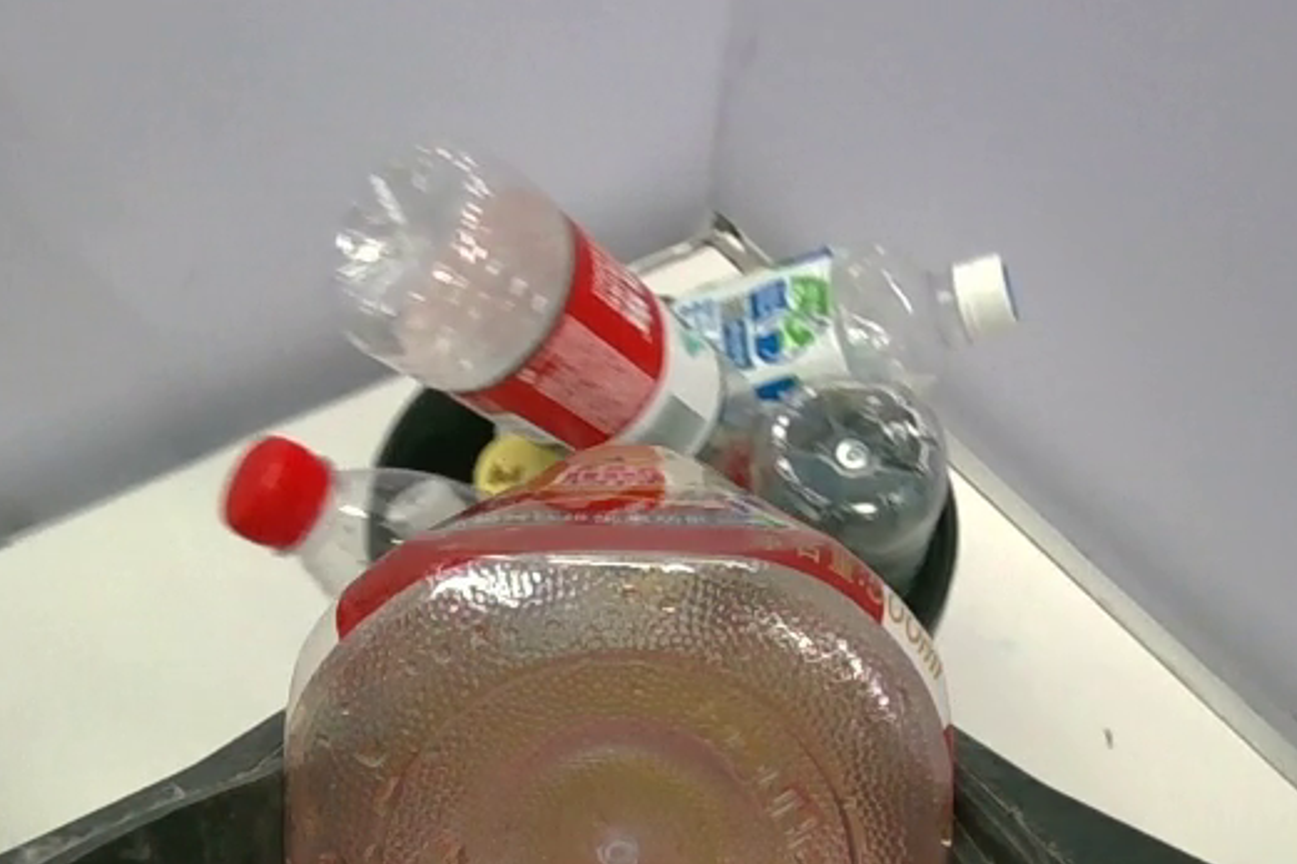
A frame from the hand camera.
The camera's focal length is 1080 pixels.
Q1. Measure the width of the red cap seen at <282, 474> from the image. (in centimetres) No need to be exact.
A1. 3 centimetres

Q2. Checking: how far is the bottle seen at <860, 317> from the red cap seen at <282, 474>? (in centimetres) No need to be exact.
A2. 22 centimetres

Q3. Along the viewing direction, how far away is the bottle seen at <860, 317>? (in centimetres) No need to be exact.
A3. 41 centimetres

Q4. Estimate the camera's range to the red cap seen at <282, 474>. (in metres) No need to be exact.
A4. 0.31 metres

